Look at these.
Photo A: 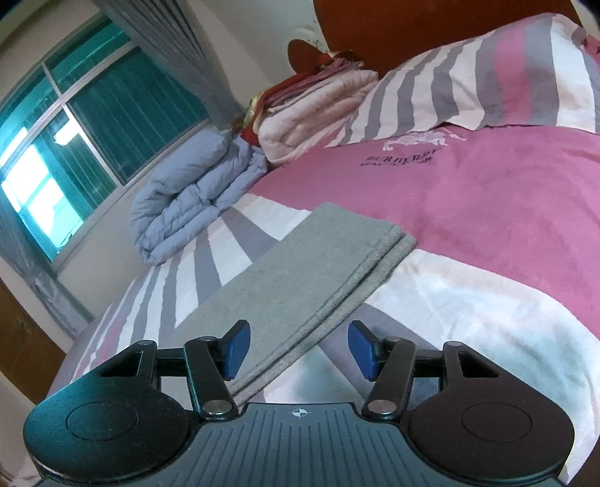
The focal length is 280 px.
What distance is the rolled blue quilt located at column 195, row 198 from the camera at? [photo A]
86.0 cm
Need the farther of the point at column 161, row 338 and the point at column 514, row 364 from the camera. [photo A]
the point at column 161, row 338
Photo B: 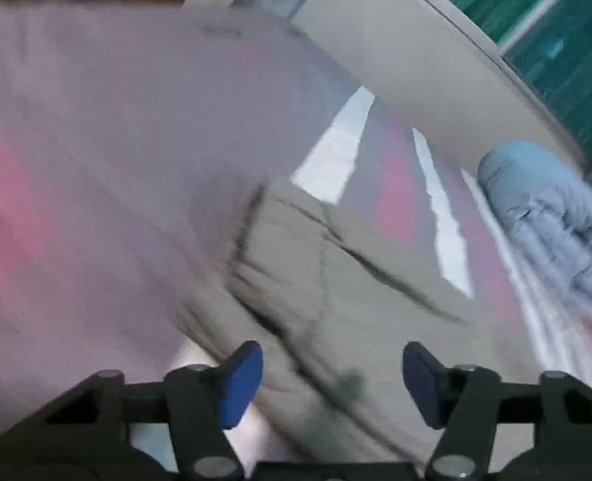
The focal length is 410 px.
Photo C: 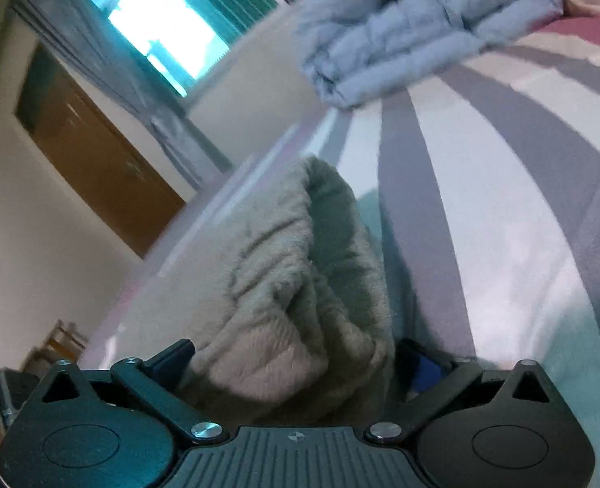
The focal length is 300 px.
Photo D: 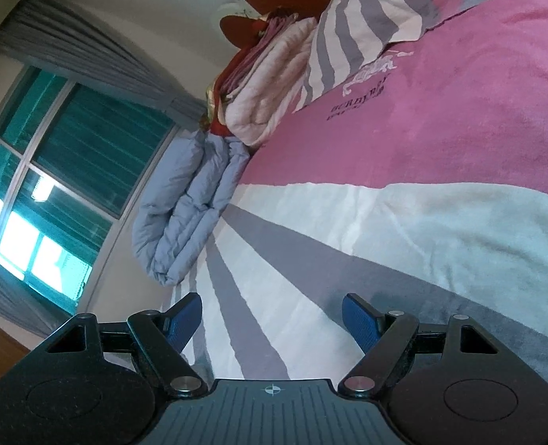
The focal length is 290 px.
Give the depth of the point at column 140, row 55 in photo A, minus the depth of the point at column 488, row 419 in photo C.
130.5 cm
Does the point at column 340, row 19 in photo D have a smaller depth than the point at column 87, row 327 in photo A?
yep
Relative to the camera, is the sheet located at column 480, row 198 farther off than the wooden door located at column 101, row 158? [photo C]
nope
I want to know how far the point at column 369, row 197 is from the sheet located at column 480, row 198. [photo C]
7.9 cm
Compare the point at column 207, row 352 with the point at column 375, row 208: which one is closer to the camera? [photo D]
the point at column 375, row 208
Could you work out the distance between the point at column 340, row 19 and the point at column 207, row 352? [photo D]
66.1 cm
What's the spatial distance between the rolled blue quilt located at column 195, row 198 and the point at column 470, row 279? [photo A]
84.7 cm
